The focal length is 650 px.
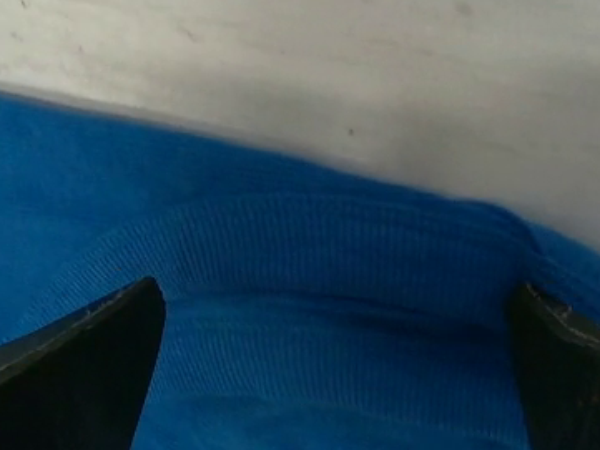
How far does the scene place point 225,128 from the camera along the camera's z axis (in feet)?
0.536

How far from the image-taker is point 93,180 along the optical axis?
17.5 centimetres

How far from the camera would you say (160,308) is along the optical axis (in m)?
0.154

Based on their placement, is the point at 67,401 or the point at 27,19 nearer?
the point at 67,401

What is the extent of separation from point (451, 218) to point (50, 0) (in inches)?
4.37

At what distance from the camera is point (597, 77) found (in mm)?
131

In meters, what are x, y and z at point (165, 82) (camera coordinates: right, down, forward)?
(-0.033, -0.035, 0.164)

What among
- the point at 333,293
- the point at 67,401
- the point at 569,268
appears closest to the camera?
the point at 67,401

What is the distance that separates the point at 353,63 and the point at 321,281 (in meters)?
0.052

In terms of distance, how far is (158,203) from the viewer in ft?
0.555

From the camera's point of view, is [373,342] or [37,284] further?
[37,284]

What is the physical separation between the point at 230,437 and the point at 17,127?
4.01 inches

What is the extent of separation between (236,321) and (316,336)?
0.069 ft

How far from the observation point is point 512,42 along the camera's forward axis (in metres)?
0.134

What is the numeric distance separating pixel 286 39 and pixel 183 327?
0.257 ft

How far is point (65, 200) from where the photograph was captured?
18.0 cm

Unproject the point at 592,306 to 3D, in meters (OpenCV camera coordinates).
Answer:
(0.063, 0.018, 0.136)

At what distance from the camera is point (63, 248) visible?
0.612 feet

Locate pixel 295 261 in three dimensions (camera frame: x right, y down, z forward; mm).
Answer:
(-1, 9, 159)

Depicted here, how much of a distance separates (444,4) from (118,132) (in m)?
0.087

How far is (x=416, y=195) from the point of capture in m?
0.149

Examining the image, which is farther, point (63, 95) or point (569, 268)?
point (63, 95)

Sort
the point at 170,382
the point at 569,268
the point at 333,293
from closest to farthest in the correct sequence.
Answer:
the point at 569,268
the point at 333,293
the point at 170,382
